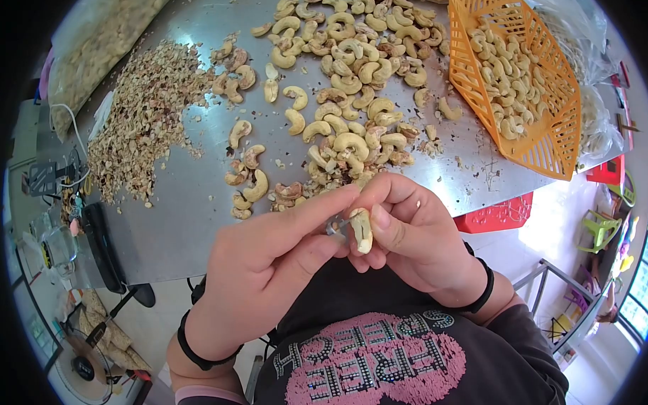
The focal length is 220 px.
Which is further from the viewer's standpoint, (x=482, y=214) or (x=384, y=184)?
(x=482, y=214)

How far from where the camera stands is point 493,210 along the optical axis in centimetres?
42.6

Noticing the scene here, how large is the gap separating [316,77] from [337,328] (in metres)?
0.255

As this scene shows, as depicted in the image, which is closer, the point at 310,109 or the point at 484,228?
the point at 310,109

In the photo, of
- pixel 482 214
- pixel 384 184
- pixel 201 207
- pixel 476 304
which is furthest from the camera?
pixel 482 214

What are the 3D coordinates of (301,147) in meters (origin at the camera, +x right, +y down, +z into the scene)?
(-0.022, -0.051, 0.197)

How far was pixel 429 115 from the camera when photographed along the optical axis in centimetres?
18.7

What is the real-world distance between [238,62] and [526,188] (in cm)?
37.6

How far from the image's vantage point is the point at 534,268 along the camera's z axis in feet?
3.042

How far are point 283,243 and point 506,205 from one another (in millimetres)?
577

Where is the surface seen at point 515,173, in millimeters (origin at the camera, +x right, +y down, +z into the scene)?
(241, -41, 196)

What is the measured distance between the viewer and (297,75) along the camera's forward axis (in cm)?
18.2

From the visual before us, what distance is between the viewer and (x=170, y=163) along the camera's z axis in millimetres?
201

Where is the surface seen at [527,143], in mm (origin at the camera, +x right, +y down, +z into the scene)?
(258, -82, 181)

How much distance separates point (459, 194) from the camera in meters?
0.205

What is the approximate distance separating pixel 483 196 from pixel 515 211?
0.394 m

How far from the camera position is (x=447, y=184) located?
201mm

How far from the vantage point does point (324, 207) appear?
0.376 feet

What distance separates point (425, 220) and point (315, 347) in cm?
15.8

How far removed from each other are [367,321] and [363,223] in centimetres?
14.7

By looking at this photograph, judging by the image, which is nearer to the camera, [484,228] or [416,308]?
[416,308]

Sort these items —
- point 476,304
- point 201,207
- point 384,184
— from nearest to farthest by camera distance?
point 384,184 < point 476,304 < point 201,207

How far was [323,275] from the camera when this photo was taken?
26.1cm
